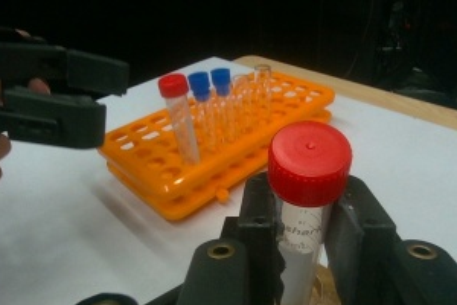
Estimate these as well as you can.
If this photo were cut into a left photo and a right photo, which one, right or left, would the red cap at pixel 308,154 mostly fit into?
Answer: right
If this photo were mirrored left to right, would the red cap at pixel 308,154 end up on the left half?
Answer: yes
